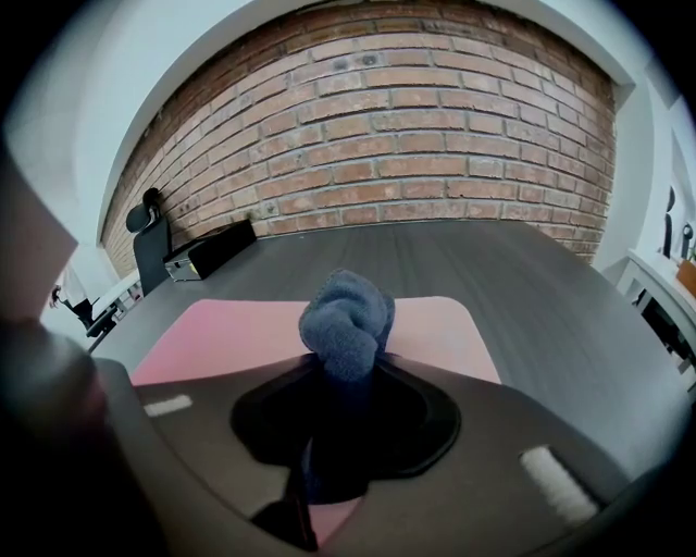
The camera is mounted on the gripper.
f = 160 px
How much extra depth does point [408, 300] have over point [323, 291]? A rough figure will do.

7 cm.

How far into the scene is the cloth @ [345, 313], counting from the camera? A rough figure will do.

10 cm.

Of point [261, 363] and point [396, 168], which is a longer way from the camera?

Point [396, 168].

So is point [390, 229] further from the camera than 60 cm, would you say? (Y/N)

N.

